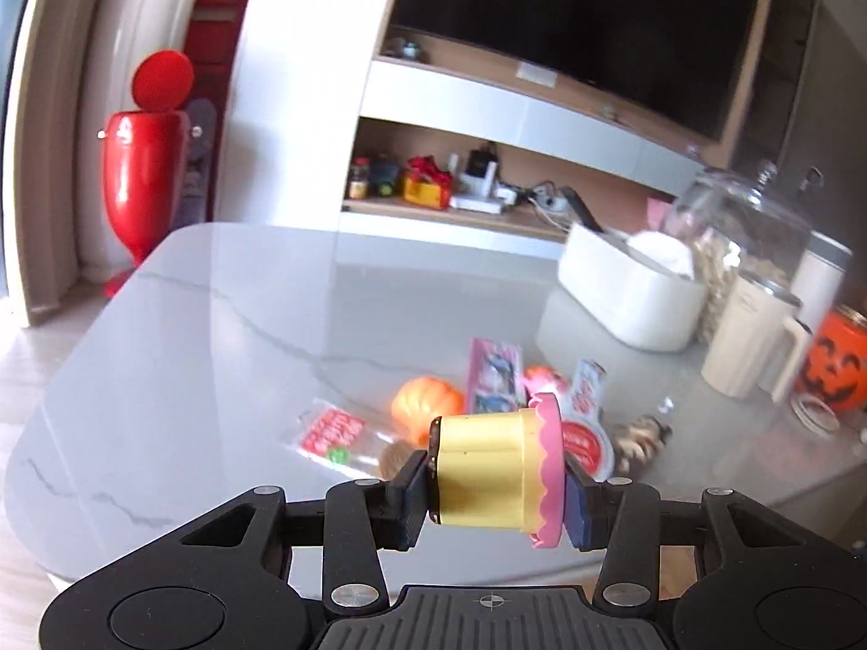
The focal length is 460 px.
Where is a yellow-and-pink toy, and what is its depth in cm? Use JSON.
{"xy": [496, 464], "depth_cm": 12.1}
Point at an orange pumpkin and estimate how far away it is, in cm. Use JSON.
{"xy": [421, 400], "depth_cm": 30.2}
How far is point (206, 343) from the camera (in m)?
0.34
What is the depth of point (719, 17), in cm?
158.8
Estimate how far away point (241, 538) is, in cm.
7.6
